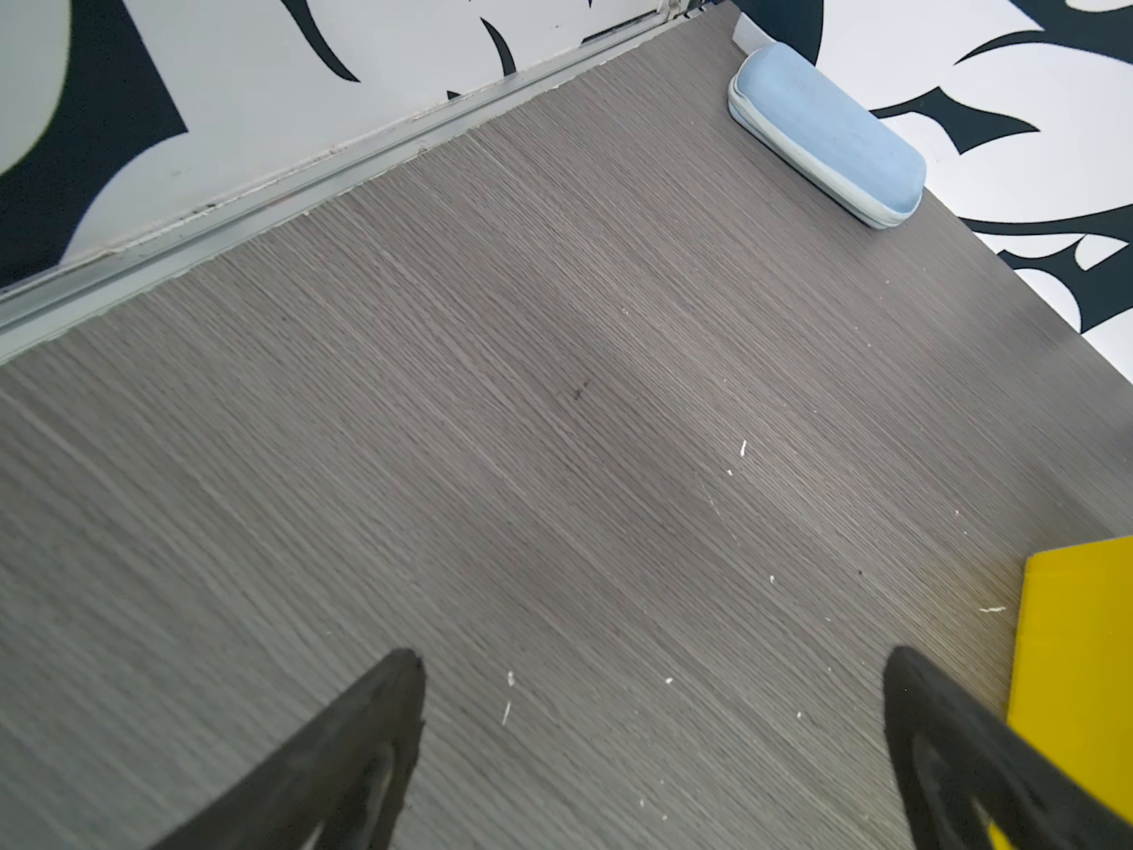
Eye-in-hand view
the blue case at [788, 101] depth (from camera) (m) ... 0.366
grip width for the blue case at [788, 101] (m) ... 0.074
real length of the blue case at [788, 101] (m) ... 0.172
